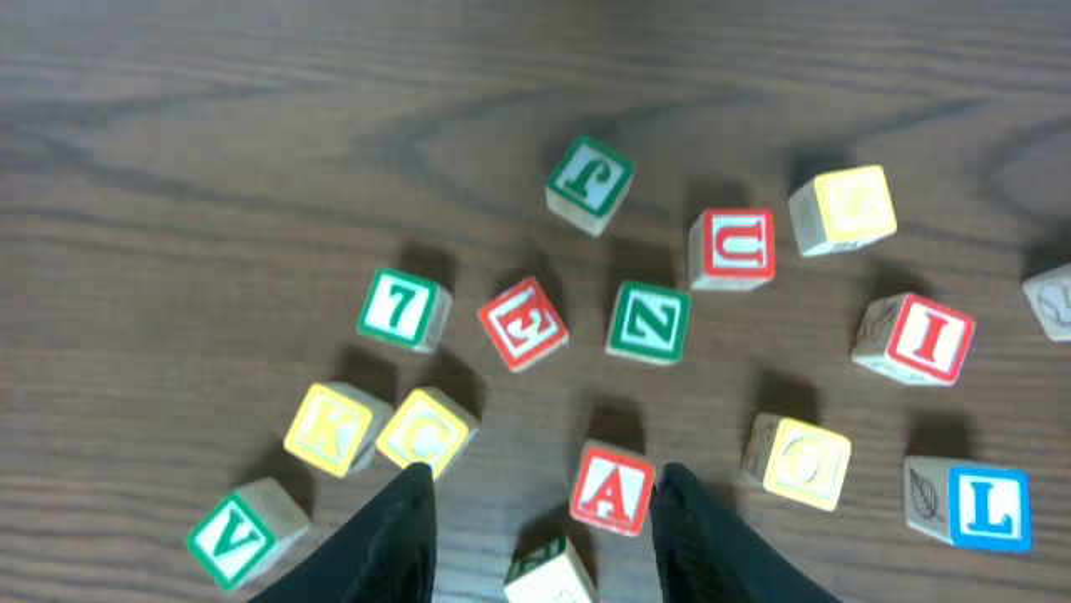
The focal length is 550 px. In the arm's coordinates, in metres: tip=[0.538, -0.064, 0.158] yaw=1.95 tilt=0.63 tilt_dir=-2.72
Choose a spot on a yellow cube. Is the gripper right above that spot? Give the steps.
Yellow cube: at (425, 436)
Where the gripper would land: (548, 434)
Offset right in the image ≈ -0.050 m
Offset up in the image ≈ 0.001 m
Image right, in the arm's axes = (cos(yaw), sin(yaw)) = (cos(1.95), sin(1.95)) = (-0.370, 0.929)
Image up, in the arm's axes = (-sin(yaw), cos(yaw)) = (-0.929, -0.370)
Move = offset right * image right + offset up * image up = -0.050 * (-0.370, 0.929) + 0.001 * (-0.929, -0.370) = (0.018, -0.047) m
Goal = tip + move = (0.538, -0.064) + (0.018, -0.047) = (0.556, -0.111) m
Distance to move = sqrt(0.018^2 + (-0.047)^2) = 0.050 m
Lined up (within 0.02 m)? 0.050 >= 0.02, so no
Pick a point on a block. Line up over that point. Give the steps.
Block: at (842, 211)
Where the gripper would land: (548, 434)
Offset right in the image ≈ 0.127 m
Offset up in the image ≈ 0.096 m
Image right, in the arm's axes = (cos(yaw), sin(yaw)) = (cos(1.95), sin(1.95)) = (-0.370, 0.929)
Image up, in the arm's axes = (-sin(yaw), cos(yaw)) = (-0.929, -0.370)
Move = offset right * image right + offset up * image up = 0.127 * (-0.370, 0.929) + 0.096 * (-0.929, -0.370) = (-0.136, 0.082) m
Goal = tip + move = (0.538, -0.064) + (-0.136, 0.082) = (0.402, 0.018) m
Distance to move = sqrt((-0.136)^2 + 0.082^2) = 0.159 m
Already lined up (within 0.02 m)? 0.159 >= 0.02, so no
